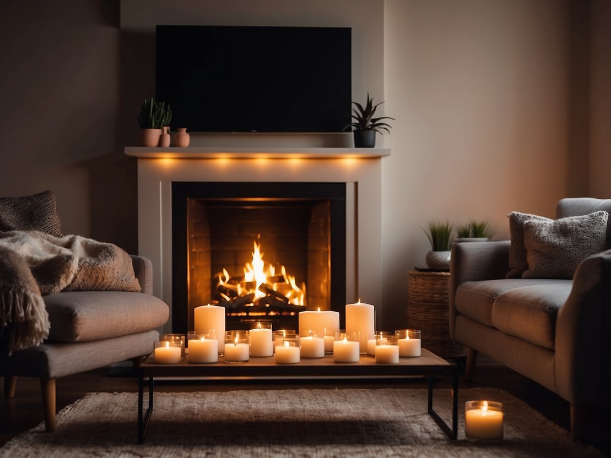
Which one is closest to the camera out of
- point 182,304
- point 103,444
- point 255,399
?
point 103,444

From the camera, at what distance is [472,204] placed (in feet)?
13.1

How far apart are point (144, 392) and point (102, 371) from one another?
65 centimetres

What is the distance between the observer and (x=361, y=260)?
3.70 metres

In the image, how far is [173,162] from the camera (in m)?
3.66

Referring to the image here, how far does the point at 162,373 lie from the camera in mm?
2031

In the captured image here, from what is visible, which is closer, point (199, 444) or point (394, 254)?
point (199, 444)

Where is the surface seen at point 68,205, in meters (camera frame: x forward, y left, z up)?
(3.78, 1.34, 0.13)

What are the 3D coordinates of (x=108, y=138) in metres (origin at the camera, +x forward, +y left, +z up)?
(3.80, 1.12, 0.51)

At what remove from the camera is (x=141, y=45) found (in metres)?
3.81

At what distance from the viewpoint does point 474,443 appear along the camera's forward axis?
213 centimetres

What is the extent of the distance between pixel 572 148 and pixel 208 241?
225 centimetres

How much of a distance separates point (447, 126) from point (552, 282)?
4.66 feet

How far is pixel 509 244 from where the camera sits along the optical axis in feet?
10.7

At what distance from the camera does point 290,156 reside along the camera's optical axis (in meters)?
3.67

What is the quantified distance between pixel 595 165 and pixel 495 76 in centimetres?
79

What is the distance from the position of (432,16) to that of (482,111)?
0.64m

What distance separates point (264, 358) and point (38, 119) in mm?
2354

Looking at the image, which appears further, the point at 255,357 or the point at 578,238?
the point at 578,238

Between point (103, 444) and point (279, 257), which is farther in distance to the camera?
point (279, 257)

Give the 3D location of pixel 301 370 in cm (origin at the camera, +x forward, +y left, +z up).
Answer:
(206, 1, -43)

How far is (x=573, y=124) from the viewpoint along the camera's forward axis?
4.05 meters

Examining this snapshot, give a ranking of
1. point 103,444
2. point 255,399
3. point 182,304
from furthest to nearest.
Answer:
point 182,304 → point 255,399 → point 103,444
